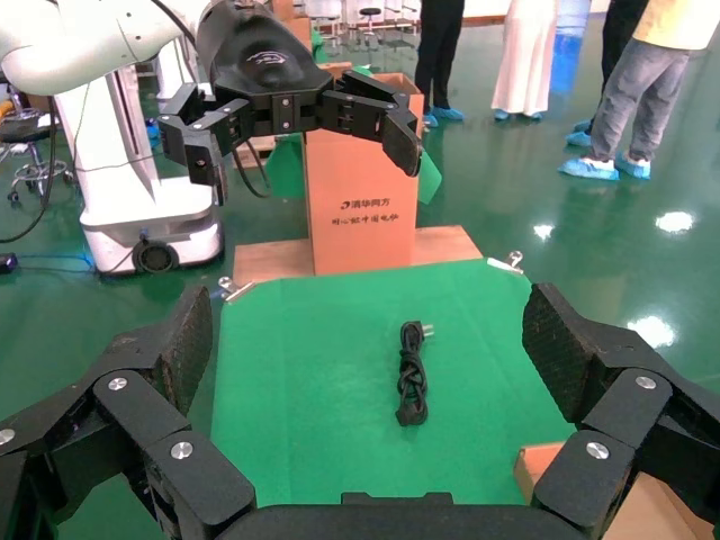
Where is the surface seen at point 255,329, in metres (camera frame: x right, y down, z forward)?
(-0.185, 0.105, 0.862)

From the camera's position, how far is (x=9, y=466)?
0.076 m

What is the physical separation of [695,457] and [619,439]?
24 mm

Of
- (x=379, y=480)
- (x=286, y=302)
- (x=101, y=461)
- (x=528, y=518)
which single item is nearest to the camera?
(x=528, y=518)

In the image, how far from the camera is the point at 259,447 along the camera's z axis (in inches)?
25.72

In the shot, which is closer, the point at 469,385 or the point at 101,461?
the point at 101,461

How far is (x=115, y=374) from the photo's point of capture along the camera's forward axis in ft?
0.322

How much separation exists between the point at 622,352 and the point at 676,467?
0.083 ft

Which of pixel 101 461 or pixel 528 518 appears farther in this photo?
pixel 101 461

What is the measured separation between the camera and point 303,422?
687 mm

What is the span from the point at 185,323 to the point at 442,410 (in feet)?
2.080

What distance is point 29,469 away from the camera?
0.080 m

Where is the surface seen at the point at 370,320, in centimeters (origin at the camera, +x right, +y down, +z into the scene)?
(1.8, 9.0, 87.9)

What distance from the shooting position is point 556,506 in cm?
7.1

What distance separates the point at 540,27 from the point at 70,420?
322.5 centimetres

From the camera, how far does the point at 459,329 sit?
2.806 feet

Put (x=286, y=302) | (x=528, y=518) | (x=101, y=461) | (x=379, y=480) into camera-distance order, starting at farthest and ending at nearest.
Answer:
1. (x=286, y=302)
2. (x=379, y=480)
3. (x=101, y=461)
4. (x=528, y=518)

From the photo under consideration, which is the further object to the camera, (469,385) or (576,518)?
(469,385)

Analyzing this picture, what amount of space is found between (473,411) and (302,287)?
1.370 feet

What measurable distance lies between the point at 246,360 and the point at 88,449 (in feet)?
2.376

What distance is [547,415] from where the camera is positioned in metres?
0.694

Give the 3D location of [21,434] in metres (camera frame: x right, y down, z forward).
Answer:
(-0.060, 0.029, 0.084)

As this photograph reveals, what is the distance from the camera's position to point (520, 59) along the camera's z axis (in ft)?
9.566
